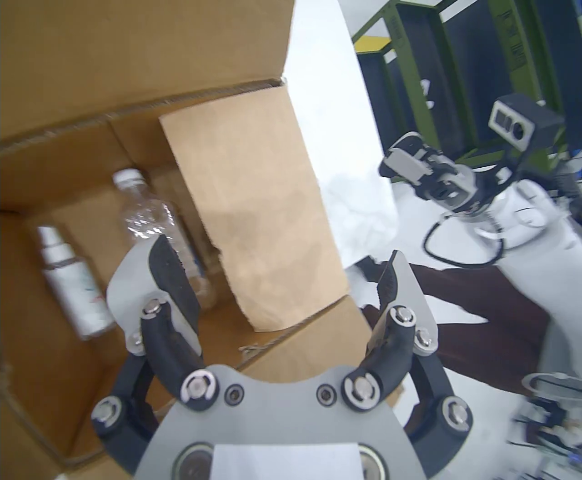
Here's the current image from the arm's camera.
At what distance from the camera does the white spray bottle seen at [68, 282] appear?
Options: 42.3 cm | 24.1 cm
24.1 cm
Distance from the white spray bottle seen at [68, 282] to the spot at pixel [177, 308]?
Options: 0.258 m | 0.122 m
0.258 m
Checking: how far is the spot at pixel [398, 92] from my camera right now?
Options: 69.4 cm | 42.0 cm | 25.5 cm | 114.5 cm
114.5 cm
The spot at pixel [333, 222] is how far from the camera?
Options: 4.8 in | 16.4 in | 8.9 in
16.4 in
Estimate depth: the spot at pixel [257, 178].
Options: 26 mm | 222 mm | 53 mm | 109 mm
222 mm
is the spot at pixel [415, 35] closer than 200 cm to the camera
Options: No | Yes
Yes
